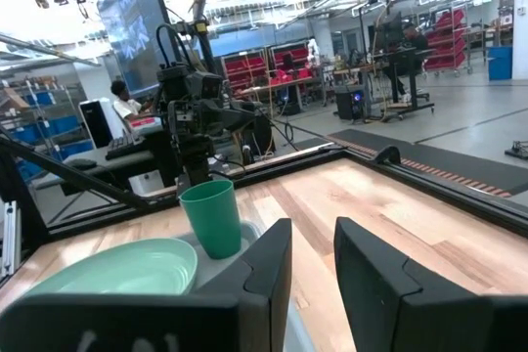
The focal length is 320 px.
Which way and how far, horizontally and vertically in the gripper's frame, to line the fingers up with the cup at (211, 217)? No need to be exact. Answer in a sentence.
It's 4 inches left and 6 inches down in the gripper's frame.
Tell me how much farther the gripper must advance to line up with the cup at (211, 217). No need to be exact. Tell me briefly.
Close to 12 inches.
